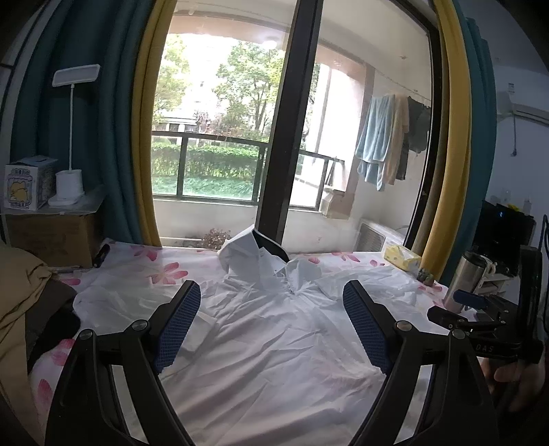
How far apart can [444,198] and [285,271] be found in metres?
0.726

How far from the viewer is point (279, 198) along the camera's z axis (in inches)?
24.76

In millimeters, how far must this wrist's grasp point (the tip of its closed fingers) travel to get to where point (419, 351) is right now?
96

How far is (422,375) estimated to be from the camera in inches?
8.56

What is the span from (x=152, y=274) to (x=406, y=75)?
2211 millimetres

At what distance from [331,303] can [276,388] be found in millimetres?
244

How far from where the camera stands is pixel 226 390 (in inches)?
8.02

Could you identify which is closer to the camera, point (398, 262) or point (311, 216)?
point (398, 262)

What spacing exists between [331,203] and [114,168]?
2121 millimetres

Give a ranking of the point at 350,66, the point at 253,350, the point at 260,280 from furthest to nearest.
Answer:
1. the point at 350,66
2. the point at 260,280
3. the point at 253,350

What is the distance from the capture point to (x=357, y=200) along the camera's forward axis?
2242 millimetres

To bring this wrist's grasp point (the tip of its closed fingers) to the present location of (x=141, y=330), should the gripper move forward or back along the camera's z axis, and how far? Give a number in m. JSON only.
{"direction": "back", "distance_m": 0.065}

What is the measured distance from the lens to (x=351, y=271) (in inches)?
22.52

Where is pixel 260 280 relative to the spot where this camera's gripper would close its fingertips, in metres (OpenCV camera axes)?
(-0.022, 0.085, 0.320)

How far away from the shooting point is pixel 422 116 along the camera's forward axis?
122.3 centimetres

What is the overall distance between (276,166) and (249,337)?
45.2 centimetres

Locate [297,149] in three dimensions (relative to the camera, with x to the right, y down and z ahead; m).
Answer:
(0.078, -0.226, 0.595)

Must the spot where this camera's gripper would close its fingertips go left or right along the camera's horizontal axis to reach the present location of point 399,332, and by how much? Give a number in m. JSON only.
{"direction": "right", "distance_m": 0.052}

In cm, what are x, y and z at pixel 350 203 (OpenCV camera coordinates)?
(90.0, -25.4, 227.8)

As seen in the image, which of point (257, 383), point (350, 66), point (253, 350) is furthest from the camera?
point (350, 66)

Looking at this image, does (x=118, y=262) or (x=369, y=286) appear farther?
(x=369, y=286)

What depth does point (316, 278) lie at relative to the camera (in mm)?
522

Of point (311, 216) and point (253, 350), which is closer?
point (253, 350)

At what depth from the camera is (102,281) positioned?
0.320 metres

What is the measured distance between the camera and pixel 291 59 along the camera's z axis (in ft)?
1.582

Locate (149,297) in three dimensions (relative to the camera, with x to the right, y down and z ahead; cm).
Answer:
(-22.7, 13.5, 33.2)

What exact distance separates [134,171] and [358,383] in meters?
0.575
